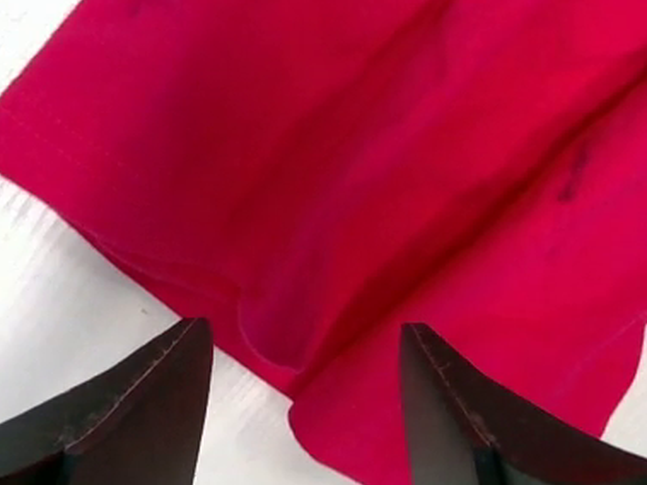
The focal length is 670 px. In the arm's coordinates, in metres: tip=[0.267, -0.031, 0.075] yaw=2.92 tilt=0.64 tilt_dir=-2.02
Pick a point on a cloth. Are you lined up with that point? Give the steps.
Cloth: at (494, 91)
Going straight down, the gripper lands at: (284, 272)
Error right in the image ~ 0.061 m
Error up in the image ~ 0.053 m
Image right, in the arm's axes = (cos(yaw), sin(yaw)) = (cos(2.92), sin(2.92)) = (-0.976, 0.220)
Image up, in the arm's axes = (-sin(yaw), cos(yaw)) = (-0.220, -0.976)
Move = error right * image right + error up * image up = 0.061 * (-0.976, 0.220) + 0.053 * (-0.220, -0.976) = (-0.071, -0.038) m
Target = tip + move = (0.267, -0.031) + (-0.071, -0.038) = (0.196, -0.069) m
Distance to move = sqrt((-0.071)**2 + (-0.038)**2) = 0.081 m
Lined up (within 0.02 m)? 0.081 >= 0.02, so no
